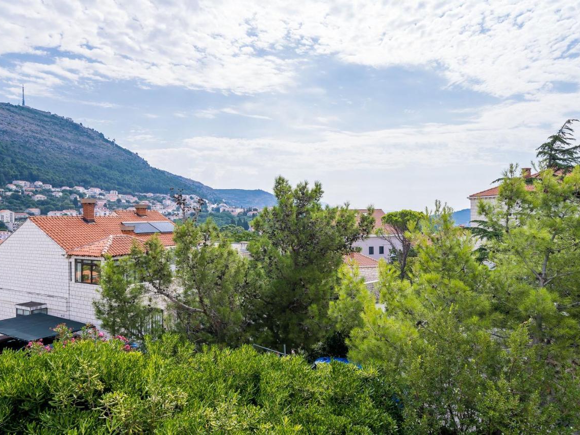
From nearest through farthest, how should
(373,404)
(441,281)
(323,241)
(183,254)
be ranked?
(373,404) → (441,281) → (183,254) → (323,241)

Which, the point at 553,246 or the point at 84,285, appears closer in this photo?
the point at 553,246

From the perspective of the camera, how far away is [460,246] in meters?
6.77

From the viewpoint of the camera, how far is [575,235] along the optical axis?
676cm

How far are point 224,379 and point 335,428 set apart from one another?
1.43 metres

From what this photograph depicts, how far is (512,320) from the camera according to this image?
6.77 metres

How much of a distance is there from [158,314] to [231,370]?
860 cm

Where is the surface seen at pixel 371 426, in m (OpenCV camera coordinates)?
(0.90, 2.30, 4.13)

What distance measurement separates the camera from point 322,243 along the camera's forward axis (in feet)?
38.8

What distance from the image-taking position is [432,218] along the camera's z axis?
708 cm

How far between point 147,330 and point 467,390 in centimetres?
859

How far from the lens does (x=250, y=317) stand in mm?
11282

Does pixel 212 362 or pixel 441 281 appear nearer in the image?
pixel 212 362

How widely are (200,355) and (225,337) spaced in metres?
5.32

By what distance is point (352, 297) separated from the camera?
9.59m

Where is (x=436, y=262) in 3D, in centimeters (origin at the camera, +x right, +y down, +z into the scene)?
(264, 81, 678)

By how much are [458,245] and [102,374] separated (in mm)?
5861

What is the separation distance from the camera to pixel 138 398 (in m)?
3.21

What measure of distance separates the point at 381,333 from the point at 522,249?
3163 mm

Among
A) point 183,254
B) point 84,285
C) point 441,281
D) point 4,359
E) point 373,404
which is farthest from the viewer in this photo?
point 84,285

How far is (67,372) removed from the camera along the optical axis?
10.6 feet

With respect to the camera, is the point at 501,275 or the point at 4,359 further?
the point at 501,275

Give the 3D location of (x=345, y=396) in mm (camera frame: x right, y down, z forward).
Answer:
(668, 2166, 4523)
